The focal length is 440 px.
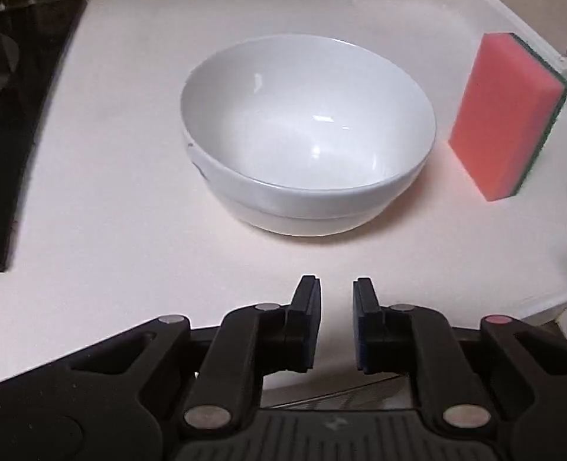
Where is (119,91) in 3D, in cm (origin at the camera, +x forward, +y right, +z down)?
(35.6, -14.8, -11.9)

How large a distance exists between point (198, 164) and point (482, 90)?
0.203 m

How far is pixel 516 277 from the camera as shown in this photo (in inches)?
10.43

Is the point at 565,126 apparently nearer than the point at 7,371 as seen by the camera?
No

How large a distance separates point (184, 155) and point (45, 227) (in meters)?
0.114

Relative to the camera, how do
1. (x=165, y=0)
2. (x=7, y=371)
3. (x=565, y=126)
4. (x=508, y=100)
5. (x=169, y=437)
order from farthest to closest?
(x=165, y=0) → (x=565, y=126) → (x=508, y=100) → (x=7, y=371) → (x=169, y=437)

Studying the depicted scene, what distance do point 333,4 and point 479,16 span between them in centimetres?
18.5

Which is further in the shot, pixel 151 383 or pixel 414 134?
pixel 414 134

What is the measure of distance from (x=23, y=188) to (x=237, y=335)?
270 mm

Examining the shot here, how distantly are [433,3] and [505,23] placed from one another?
128mm

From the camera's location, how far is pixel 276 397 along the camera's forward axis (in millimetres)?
212

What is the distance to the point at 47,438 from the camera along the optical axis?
56mm

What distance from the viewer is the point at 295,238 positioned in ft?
0.904

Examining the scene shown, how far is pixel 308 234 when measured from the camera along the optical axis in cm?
24.6

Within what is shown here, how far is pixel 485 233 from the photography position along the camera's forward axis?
28.6cm

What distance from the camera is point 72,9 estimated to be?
17.39 inches

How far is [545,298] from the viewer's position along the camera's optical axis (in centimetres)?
25.5

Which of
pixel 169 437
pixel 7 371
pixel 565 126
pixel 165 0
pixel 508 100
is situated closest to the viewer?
pixel 169 437

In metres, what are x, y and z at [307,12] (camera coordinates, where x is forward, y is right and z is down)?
(0.465, 0.024, -0.251)

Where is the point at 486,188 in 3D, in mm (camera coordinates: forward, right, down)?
(302, 151, -30)

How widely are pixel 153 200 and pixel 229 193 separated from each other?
84mm

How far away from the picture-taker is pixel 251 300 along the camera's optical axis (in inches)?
9.76

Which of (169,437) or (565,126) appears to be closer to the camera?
(169,437)
